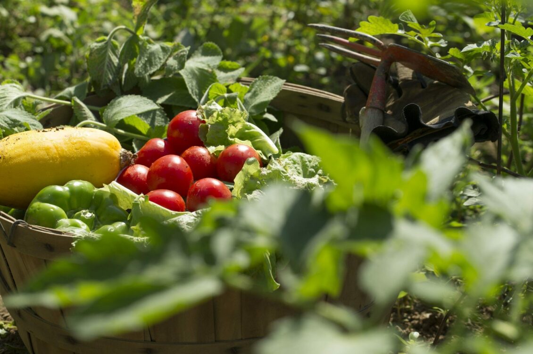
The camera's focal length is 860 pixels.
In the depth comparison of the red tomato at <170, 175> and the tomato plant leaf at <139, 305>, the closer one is the tomato plant leaf.
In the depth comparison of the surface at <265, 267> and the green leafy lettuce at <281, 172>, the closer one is the surface at <265, 267>.
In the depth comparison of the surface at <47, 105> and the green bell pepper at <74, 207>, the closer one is the green bell pepper at <74, 207>.
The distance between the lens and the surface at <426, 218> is 51.4 centimetres.
